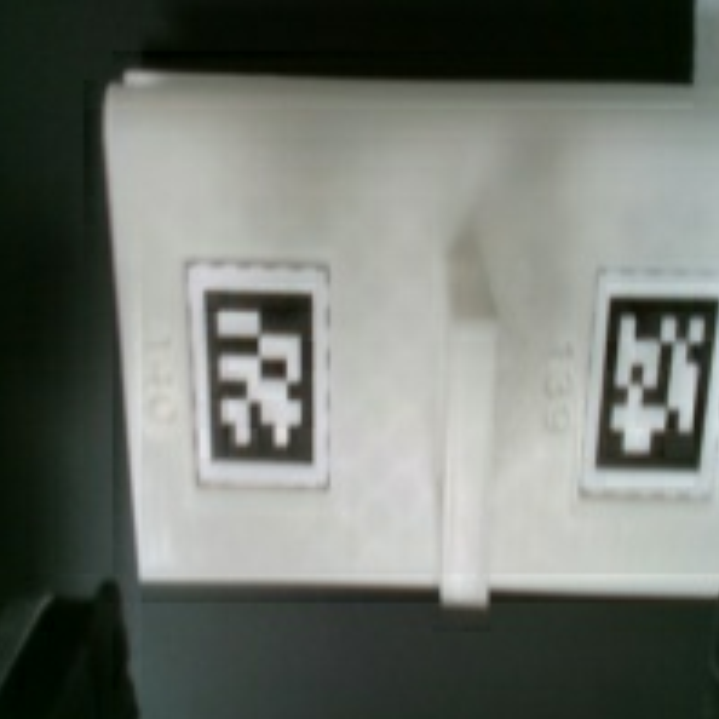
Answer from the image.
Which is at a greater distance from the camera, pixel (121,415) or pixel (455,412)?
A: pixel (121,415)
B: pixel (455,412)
A
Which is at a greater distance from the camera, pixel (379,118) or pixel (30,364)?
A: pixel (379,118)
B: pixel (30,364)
B
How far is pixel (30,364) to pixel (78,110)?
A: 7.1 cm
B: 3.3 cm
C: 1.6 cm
B
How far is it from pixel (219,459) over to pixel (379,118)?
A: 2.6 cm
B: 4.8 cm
B
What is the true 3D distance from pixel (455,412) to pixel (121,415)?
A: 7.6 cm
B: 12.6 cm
A
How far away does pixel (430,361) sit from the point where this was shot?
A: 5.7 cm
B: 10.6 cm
B
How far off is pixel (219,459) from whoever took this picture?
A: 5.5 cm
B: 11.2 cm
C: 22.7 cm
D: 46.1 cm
B
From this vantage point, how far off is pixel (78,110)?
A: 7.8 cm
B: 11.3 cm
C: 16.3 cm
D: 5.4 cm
B
